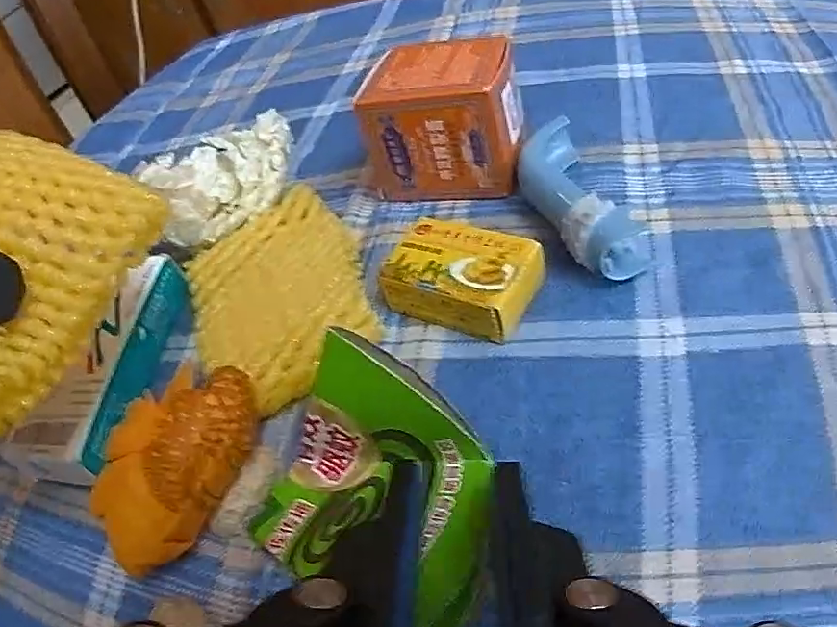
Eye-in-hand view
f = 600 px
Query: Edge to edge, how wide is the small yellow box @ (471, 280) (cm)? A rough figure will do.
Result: About 3 centimeters.
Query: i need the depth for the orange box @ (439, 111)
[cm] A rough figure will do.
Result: Close to 18 centimeters.
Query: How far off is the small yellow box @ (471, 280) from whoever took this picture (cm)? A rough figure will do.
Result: The camera is 16 centimeters from the small yellow box @ (471, 280).
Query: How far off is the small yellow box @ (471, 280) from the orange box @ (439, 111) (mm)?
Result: roughly 61 millimeters
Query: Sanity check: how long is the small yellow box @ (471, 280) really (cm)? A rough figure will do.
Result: Around 4 centimeters long.
